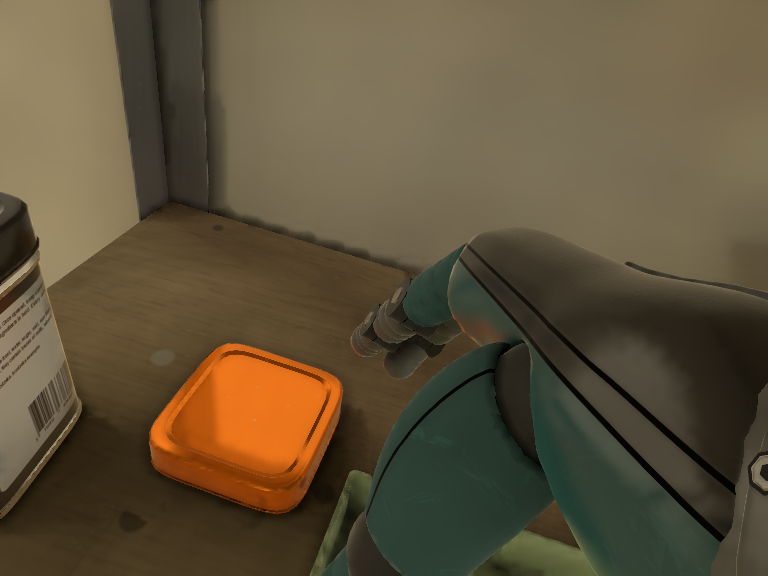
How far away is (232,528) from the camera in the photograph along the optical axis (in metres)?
0.23

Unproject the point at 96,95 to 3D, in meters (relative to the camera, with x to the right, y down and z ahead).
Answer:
(-0.223, -0.149, 0.411)

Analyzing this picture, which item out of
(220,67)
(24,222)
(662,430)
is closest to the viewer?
(662,430)

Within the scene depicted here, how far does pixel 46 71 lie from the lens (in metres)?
0.41

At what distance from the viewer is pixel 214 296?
348mm

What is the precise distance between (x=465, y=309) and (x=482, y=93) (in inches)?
9.91

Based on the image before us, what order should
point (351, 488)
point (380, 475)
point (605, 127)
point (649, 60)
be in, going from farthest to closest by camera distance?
point (605, 127), point (649, 60), point (351, 488), point (380, 475)

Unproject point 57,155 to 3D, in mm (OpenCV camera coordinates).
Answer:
(-280, -114, 456)

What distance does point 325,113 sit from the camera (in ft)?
1.21

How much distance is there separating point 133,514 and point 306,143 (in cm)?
26.1

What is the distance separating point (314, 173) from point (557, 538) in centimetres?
28.4

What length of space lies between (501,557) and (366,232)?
0.829ft

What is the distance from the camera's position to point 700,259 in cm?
35.4

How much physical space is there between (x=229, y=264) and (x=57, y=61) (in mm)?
210

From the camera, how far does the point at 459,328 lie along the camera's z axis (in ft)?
0.66

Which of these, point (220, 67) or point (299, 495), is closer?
point (299, 495)

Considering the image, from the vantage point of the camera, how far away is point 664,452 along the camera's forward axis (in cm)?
5.8

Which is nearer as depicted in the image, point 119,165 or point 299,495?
point 299,495

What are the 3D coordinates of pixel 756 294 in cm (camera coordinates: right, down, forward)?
(5.2, 0.1, 7.3)

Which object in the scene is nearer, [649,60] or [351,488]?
[351,488]

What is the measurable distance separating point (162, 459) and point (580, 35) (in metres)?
0.31

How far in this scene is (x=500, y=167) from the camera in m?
0.36

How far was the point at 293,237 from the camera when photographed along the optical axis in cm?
43.6
